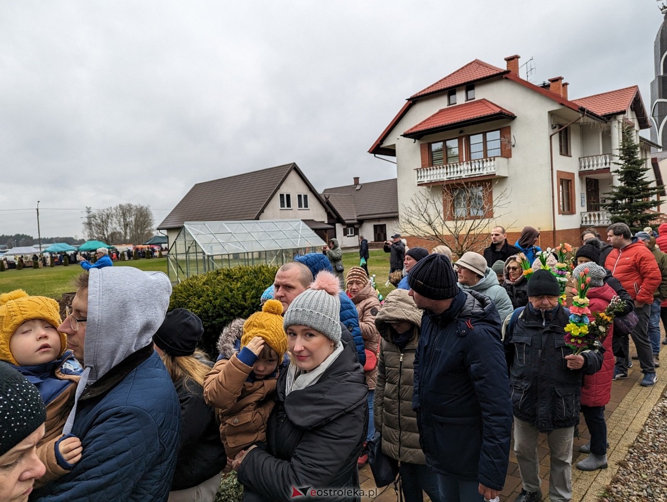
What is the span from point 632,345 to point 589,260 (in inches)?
162

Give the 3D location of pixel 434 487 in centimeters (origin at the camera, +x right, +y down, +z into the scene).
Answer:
(76, 178, 290)

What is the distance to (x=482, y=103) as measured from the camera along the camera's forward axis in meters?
21.1

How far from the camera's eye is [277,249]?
18906mm

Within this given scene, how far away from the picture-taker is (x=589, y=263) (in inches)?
174

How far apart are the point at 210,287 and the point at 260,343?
12.9 ft

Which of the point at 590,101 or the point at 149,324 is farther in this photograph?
the point at 590,101

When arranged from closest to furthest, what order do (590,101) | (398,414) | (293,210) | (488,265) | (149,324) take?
(149,324)
(398,414)
(488,265)
(590,101)
(293,210)

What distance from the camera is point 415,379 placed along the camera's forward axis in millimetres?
2701

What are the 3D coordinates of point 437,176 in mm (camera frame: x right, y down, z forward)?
(5924, -4264, 22047)

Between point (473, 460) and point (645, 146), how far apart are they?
112 ft

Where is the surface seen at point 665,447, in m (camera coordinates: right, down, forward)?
(3.55, 2.11, 4.12)

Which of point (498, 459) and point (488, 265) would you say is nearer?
point (498, 459)

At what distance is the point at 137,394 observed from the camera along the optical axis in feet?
4.92

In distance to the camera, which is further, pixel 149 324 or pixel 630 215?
pixel 630 215

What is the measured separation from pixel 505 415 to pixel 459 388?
30 cm

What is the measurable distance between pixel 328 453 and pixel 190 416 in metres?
0.78

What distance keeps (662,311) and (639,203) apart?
1691 centimetres

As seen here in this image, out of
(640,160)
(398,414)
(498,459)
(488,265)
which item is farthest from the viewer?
(640,160)

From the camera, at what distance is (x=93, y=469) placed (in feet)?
4.49

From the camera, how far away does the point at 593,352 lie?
10.4 ft

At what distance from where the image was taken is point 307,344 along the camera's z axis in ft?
6.59

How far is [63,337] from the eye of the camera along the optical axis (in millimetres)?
2283
